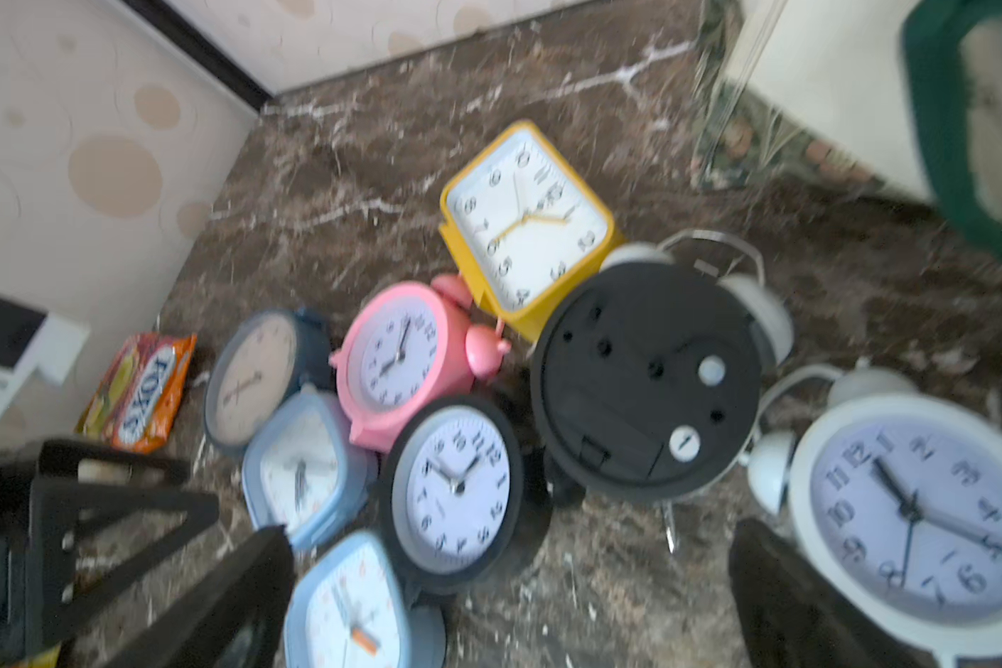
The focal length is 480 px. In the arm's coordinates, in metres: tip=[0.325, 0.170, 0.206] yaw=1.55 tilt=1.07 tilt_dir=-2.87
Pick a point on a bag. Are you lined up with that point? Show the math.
Bag: pixel (825, 39)
Where the gripper would land if it went straight down: (694, 569)
Gap right in the picture ≈ 0.108 m
Gap up in the picture ≈ 0.181 m
Picture right, in the arm's axes = (cos(yaw), sin(yaw)) = (cos(1.55), sin(1.55)) = (0.021, 1.000)
Picture up, in the arm's axes = (-sin(yaw), cos(yaw)) = (-1.000, 0.021)
Move = gap right · picture right + gap up · picture up = 0.108 · (0.021, 1.000) + 0.181 · (-1.000, 0.021) = (-0.179, 0.112) m
New position = tip + move = (0.325, 0.170) + (-0.179, 0.112) = (0.146, 0.282) m
Length of the move = √((-0.179)² + 0.112²) = 0.211 m
Lined up (within 0.02 m)? 0.211 ≥ 0.02, so no
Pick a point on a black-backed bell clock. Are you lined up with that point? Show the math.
Black-backed bell clock: pixel (642, 378)
Where the gripper would land if it went straight down: (694, 569)
Gap right in the picture ≈ -0.002 m
Gap up in the picture ≈ 0.079 m
Picture right, in the arm's axes = (cos(yaw), sin(yaw)) = (cos(1.55), sin(1.55)) = (0.021, 1.000)
Picture up, in the arm's axes = (-sin(yaw), cos(yaw)) = (-1.000, 0.021)
Move = gap right · picture right + gap up · picture up = -0.002 · (0.021, 1.000) + 0.079 · (-1.000, 0.021) = (-0.079, 0.000) m
New position = tip + move = (0.325, 0.170) + (-0.079, 0.000) = (0.246, 0.170) m
Length of the move = √((-0.079)² + 0.000²) = 0.079 m
Lined up (within 0.02 m)? 0.079 ≥ 0.02, so no
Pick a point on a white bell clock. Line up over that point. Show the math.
White bell clock: pixel (922, 519)
Where the gripper would land if it went straight down: (694, 569)
Gap right in the picture ≈ 0.096 m
Gap up in the picture ≈ 0.015 m
Picture right, in the arm's axes = (cos(yaw), sin(yaw)) = (cos(1.55), sin(1.55)) = (0.021, 1.000)
Picture up, in the arm's axes = (-sin(yaw), cos(yaw)) = (-1.000, 0.021)
Move = gap right · picture right + gap up · picture up = 0.096 · (0.021, 1.000) + 0.015 · (-1.000, 0.021) = (-0.013, 0.096) m
New position = tip + move = (0.325, 0.170) + (-0.013, 0.096) = (0.312, 0.266) m
Length of the move = √((-0.013)² + 0.096²) = 0.097 m
Already lined up (within 0.02 m)? 0.097 ≥ 0.02, so no
